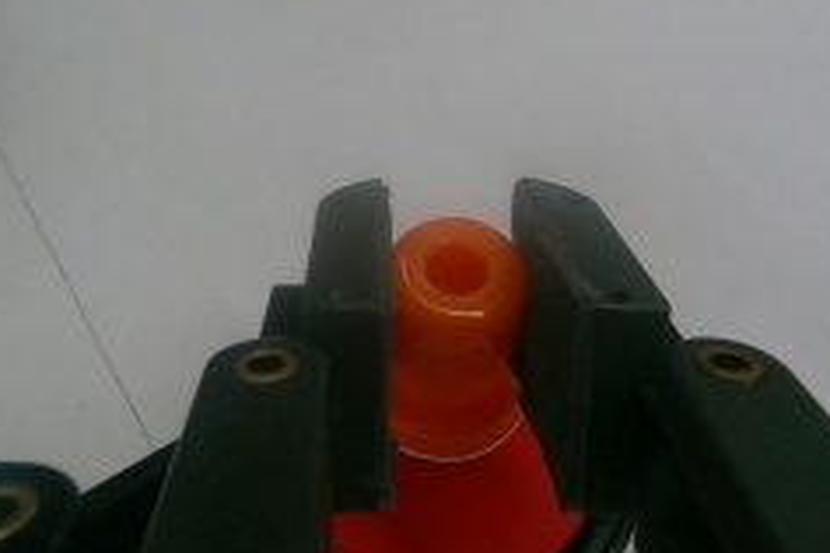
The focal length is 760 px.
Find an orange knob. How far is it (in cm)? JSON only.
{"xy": [460, 267], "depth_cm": 9.7}
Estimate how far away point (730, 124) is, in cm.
19.7
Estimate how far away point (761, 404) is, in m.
0.065
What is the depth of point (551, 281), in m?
0.084
